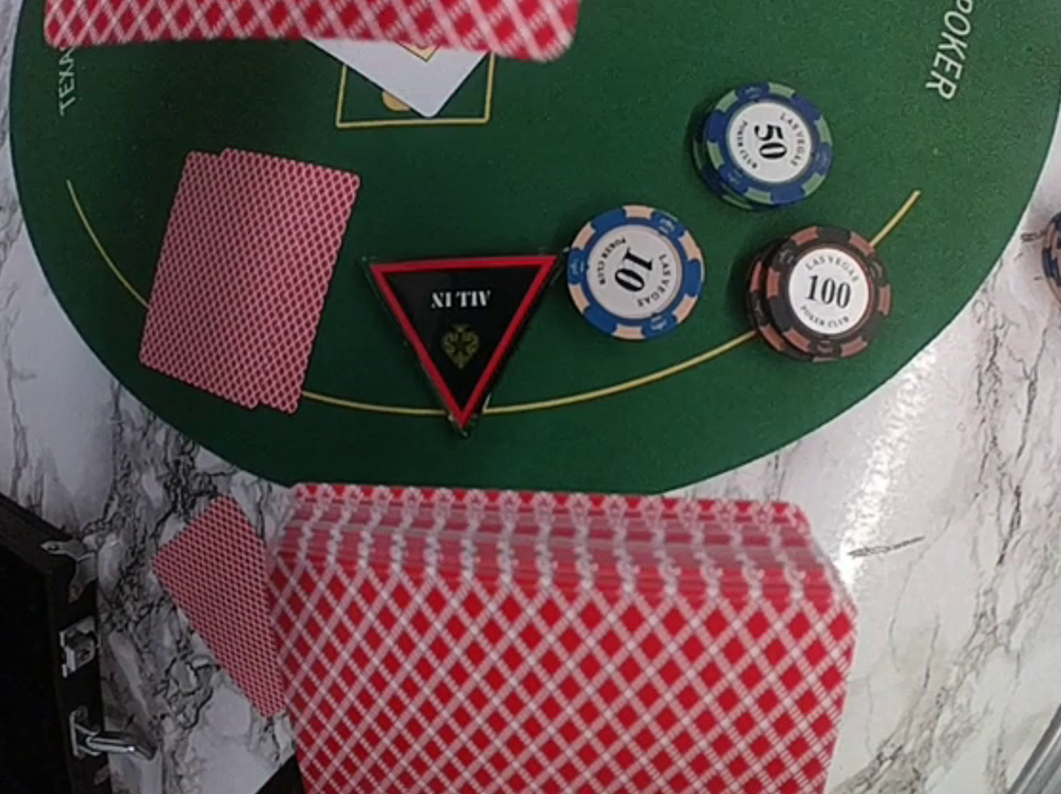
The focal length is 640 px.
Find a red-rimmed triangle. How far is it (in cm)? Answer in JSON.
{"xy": [463, 311], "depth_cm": 19.6}
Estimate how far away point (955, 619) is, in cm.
19.8
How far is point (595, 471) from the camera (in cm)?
20.9
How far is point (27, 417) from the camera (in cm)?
25.2
